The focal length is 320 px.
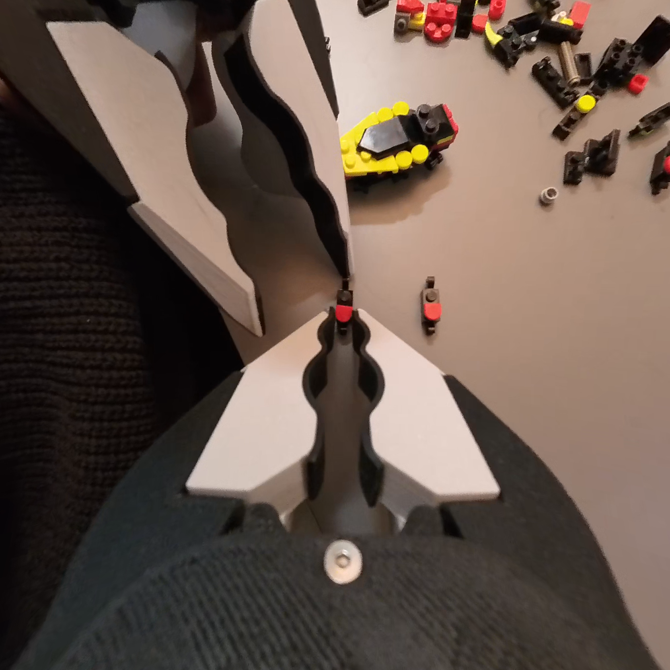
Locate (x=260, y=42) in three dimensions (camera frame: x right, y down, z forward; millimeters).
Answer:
(-25, -97, 109)

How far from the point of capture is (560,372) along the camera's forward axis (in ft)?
0.50

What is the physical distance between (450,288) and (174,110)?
0.431 ft

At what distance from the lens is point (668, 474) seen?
0.469 feet

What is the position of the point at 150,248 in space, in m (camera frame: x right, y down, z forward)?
(-0.084, -0.039, 0.150)

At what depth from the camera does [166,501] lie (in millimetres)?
62

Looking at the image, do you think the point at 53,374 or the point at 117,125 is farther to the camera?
the point at 53,374

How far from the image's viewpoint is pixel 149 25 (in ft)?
0.35

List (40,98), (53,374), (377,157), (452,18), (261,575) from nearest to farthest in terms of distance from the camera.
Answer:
(261,575)
(40,98)
(53,374)
(377,157)
(452,18)

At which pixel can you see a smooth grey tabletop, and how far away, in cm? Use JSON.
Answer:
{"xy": [542, 330], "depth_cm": 15.6}

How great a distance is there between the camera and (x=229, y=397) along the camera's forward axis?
0.283 ft

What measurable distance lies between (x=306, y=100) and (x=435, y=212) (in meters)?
0.08

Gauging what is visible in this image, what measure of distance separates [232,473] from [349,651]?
37 millimetres

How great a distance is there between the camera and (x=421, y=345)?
15.9 centimetres

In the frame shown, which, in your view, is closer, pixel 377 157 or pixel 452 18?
pixel 377 157

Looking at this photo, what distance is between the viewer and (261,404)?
8.4 cm

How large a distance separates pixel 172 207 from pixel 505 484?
0.381 feet

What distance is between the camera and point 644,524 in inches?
5.54
